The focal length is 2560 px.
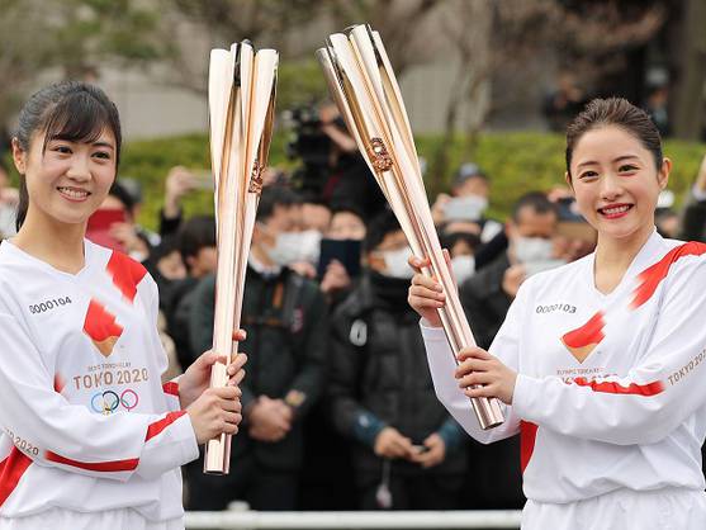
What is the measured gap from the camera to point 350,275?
1035 cm

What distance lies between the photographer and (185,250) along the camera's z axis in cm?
1040

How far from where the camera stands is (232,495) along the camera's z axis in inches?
366

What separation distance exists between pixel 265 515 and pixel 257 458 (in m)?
1.50

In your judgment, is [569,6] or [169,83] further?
[569,6]

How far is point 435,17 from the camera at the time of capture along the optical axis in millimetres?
24702

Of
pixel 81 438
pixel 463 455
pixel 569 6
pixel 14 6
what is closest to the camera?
pixel 81 438

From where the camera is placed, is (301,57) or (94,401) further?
(301,57)

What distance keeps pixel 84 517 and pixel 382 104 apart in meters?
1.18

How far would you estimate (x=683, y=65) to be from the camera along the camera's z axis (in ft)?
88.8

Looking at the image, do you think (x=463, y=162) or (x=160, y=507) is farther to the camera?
(x=463, y=162)

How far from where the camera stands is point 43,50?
2132cm

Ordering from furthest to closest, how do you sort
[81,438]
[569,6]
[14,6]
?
[569,6], [14,6], [81,438]

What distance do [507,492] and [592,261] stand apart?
4103 mm

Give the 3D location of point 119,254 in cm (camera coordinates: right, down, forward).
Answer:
(-49, -2, 535)

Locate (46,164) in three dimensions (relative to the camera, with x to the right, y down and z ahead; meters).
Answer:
(-0.60, -0.20, 4.97)

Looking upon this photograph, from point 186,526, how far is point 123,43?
13.7 metres

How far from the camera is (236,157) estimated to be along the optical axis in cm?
545

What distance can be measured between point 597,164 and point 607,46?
19.8m

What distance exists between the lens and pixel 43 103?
5.00 meters

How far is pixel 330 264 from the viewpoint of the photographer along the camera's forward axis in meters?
10.3

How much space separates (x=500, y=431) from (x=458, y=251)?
5.15 m

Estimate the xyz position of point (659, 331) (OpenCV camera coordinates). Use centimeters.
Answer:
(61, 13, 512)
